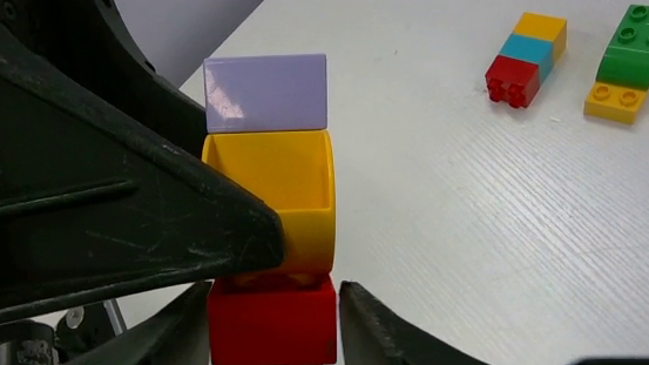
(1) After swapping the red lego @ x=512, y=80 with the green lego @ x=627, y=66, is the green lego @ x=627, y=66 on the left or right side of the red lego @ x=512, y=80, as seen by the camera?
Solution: left
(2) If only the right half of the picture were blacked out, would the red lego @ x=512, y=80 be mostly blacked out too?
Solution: yes
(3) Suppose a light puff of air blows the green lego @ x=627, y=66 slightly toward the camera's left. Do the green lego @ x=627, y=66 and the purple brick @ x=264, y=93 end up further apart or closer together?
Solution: closer together
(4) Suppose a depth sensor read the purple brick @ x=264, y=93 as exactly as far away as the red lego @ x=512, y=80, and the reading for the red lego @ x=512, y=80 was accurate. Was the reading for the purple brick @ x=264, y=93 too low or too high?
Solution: too high
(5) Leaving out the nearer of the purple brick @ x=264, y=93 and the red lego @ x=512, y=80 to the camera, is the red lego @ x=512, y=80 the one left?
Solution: yes
